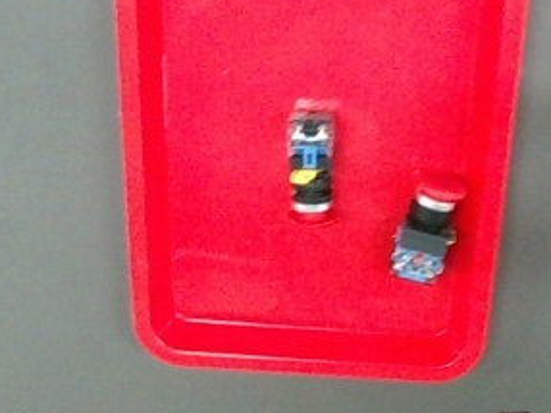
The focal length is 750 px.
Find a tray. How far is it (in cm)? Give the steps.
Position in the image: (228, 97)
Edge pixels: (122, 135), (508, 153)
Size in pixels = √((508 − 122)² + (153 − 135)²) = 386 px
True size ≈ 26.8 cm
Depth = focal length × true size / size in pixels = 750 × 26.8 / 386 = 52.1 cm
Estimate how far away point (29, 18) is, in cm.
52.0
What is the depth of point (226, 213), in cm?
55.9
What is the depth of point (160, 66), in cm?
52.4
